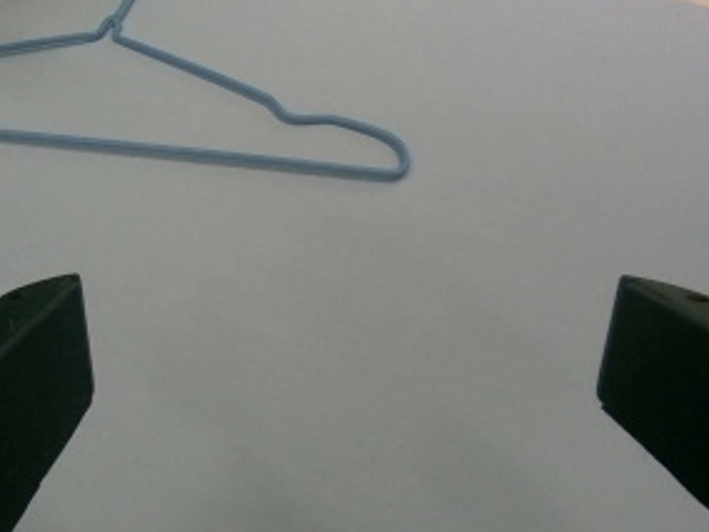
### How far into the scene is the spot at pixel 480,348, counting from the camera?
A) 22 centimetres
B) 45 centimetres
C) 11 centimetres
A

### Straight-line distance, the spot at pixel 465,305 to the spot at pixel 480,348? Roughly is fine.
2 centimetres

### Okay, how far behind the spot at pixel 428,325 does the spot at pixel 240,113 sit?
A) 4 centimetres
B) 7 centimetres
B

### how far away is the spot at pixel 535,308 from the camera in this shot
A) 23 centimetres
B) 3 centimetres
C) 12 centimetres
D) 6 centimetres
A

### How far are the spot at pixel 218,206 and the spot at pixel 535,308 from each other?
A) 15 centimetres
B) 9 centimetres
A

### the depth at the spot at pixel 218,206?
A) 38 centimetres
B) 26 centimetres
B

